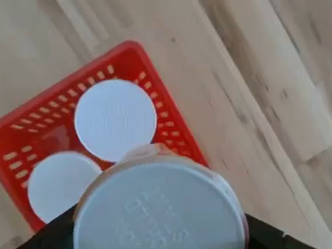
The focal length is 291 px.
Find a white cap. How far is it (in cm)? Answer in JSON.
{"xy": [158, 240], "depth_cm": 7.5}
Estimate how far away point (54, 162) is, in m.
0.16
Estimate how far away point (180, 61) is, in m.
0.22
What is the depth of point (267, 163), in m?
0.23
